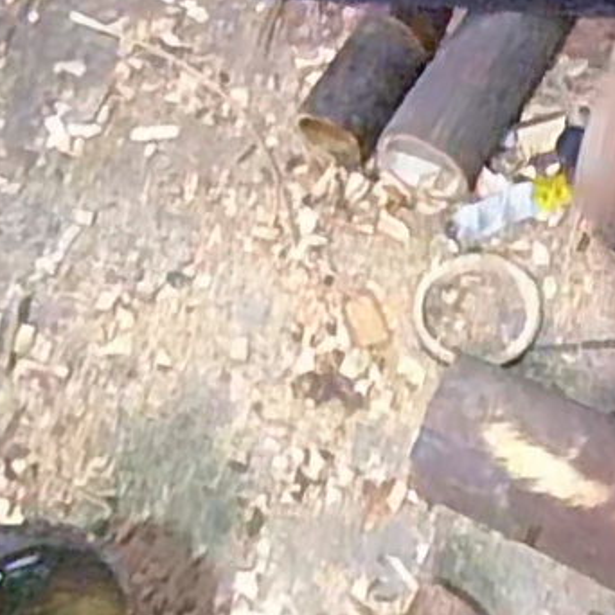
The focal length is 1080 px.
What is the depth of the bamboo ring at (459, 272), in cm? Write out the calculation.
Edges: (411, 308), (543, 309)
Physical size ≈ 7.9 cm
Apparent size = √((543 − 411)² + (309 − 308)²) = 132 px
Distance from the camera = focal length × physical size / apparent size = 1080 × 7.9 / 132 = 64.6 cm
